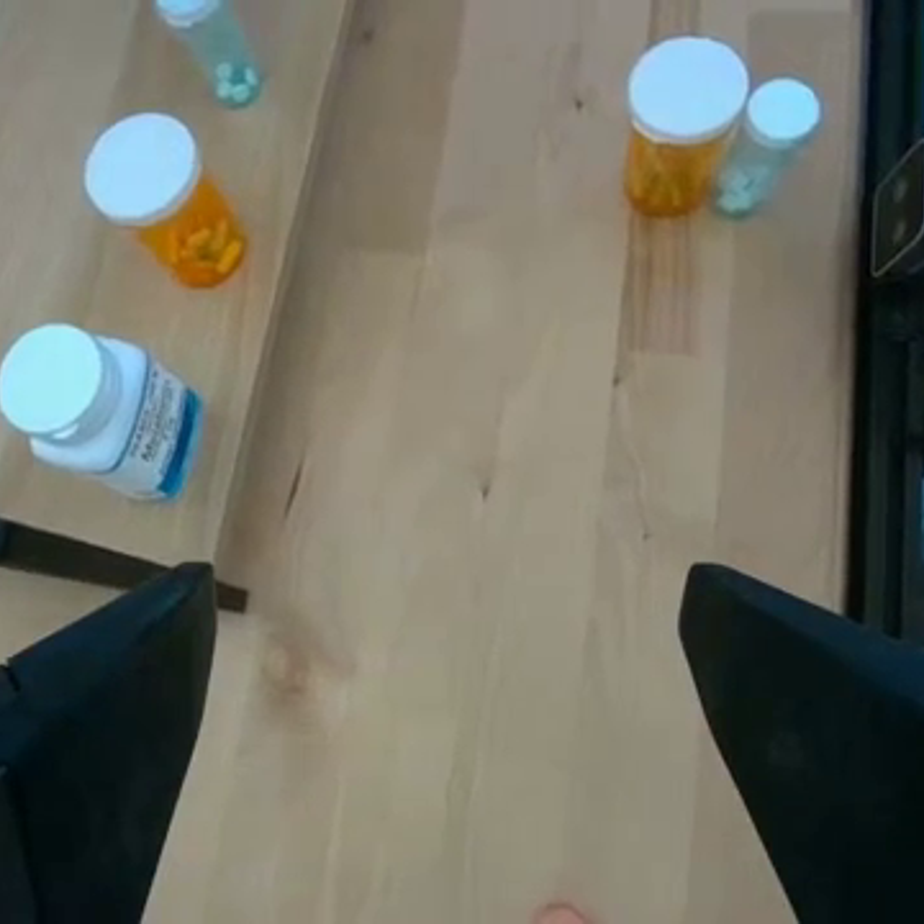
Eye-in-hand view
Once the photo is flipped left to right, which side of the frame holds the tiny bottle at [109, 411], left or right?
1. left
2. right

2.

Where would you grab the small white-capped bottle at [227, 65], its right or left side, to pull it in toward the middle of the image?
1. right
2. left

1.

